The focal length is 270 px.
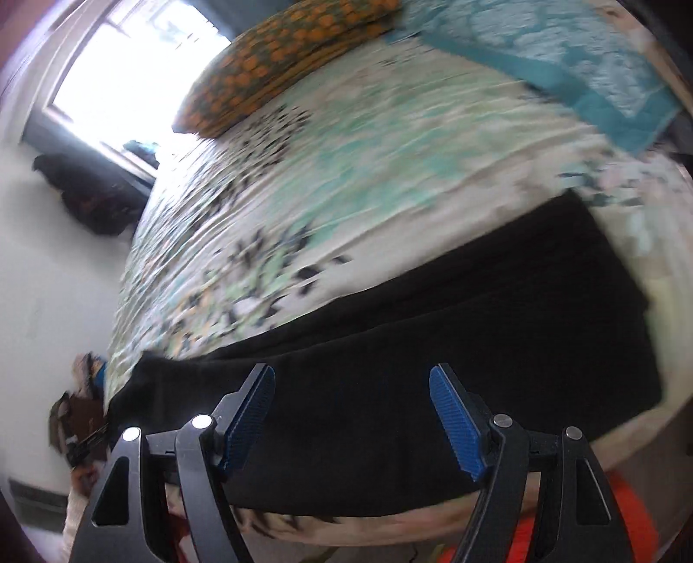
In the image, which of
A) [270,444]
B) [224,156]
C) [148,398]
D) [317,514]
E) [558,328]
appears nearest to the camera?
[558,328]

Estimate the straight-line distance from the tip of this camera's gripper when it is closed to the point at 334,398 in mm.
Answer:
95

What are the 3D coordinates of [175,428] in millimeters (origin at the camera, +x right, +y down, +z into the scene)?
(-264, 195, 301)

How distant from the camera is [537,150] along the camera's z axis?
0.21m

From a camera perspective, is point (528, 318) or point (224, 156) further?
point (224, 156)

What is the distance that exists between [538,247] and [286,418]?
25.9cm

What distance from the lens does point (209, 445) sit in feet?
0.21

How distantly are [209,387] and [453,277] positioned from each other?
30.5 centimetres

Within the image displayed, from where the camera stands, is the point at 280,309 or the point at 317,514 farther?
the point at 280,309

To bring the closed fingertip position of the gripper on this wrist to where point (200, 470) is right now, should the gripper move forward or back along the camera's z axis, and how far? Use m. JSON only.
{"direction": "back", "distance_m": 0.078}

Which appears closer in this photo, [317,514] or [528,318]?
[528,318]

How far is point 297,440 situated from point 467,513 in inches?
6.17

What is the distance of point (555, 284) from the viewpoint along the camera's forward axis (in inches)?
6.06

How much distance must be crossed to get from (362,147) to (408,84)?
0.701ft

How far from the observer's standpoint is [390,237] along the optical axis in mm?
263

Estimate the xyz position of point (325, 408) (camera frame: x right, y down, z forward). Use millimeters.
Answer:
(-22, 93, 210)

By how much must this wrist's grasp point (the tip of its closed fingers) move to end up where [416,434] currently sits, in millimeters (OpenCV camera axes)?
(47, 63, 43)

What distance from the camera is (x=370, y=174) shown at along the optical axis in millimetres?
324

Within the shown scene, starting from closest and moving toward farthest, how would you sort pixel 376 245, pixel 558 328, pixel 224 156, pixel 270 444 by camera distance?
1. pixel 558 328
2. pixel 270 444
3. pixel 376 245
4. pixel 224 156

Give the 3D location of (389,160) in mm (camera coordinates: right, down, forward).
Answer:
(51, -181, 315)

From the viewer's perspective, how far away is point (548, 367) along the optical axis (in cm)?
14.1

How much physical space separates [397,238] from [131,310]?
0.83 metres

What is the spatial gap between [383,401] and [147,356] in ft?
1.43

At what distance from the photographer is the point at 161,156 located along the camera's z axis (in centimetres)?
236.3

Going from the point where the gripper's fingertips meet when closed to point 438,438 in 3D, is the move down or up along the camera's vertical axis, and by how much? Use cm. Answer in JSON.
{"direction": "down", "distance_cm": 6.4}

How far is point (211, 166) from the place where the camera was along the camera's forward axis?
27.98 inches

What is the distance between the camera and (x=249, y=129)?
2.287 ft
